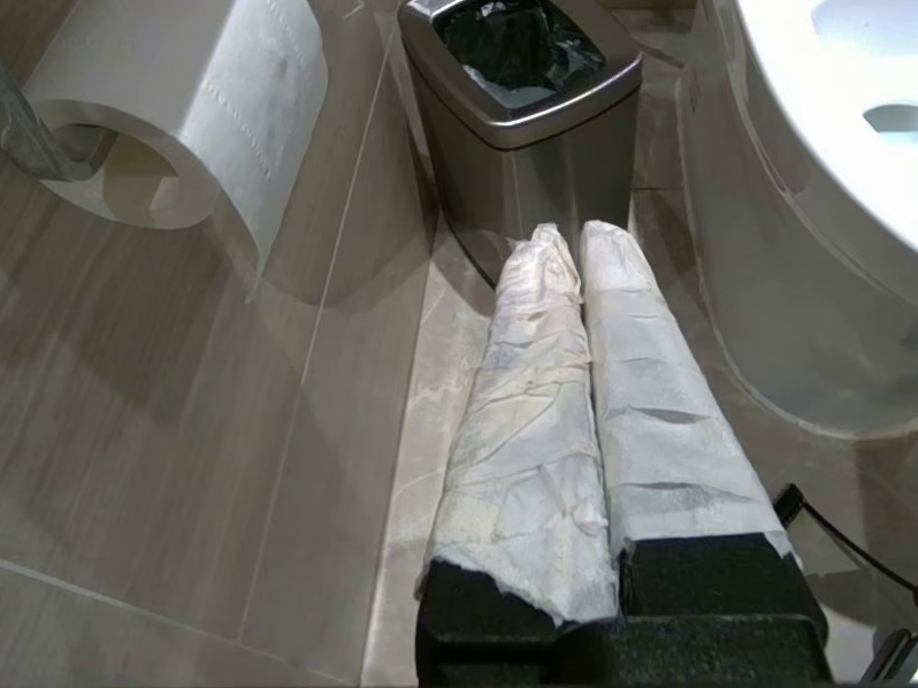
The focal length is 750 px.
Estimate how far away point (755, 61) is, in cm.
50.2
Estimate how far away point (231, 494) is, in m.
0.455
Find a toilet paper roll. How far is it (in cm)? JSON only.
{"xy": [182, 66], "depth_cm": 23.9}
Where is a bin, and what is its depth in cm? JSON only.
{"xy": [525, 56], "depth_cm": 75.7}
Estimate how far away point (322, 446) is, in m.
0.598
